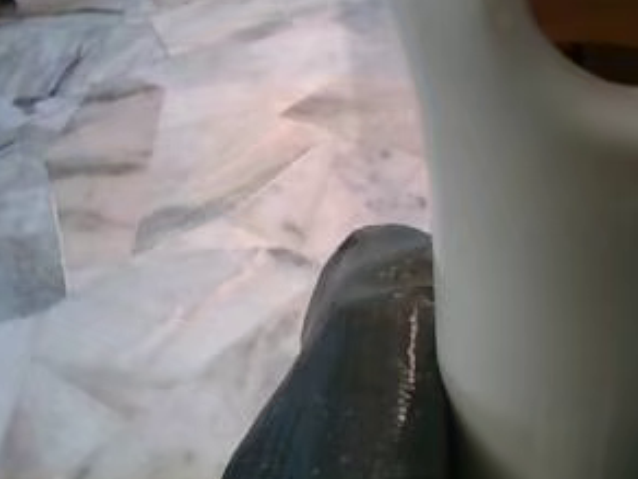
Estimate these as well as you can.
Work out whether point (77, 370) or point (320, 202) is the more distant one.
In terms of distance to the camera, between point (77, 370) and point (320, 202) the larger belongs to point (320, 202).
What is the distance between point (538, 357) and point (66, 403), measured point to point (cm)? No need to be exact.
The real-world distance between point (538, 357) and point (66, 403) is approximately 124 cm.
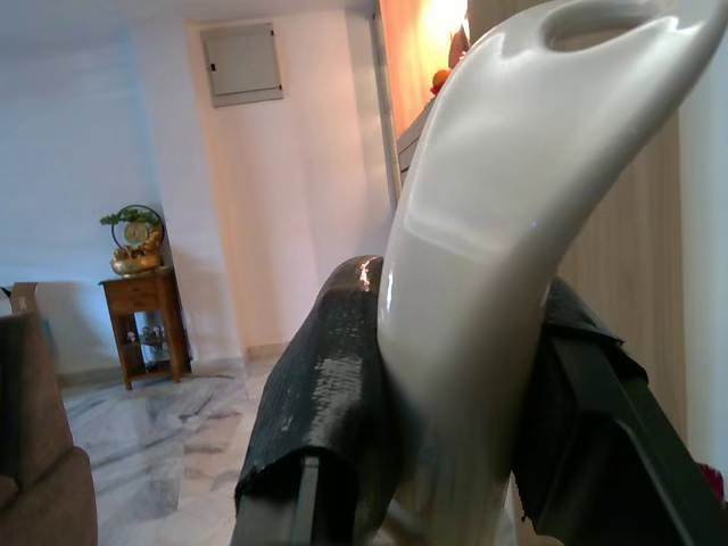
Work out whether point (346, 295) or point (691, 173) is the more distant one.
In terms of distance to the camera, between point (346, 295) and point (691, 173) the larger belongs to point (691, 173).
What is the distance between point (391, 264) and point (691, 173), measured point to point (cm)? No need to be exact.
The real-world distance between point (391, 264) and point (691, 173) is approximately 118 cm.
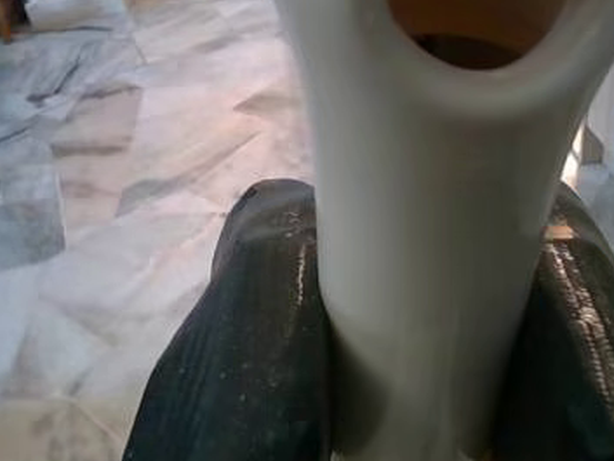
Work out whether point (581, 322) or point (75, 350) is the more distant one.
In terms of distance to the camera, between point (581, 322) and point (75, 350) the larger belongs to point (75, 350).
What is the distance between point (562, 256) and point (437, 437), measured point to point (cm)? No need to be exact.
The real-world distance between point (562, 256) and point (437, 437) is approximately 2 cm.
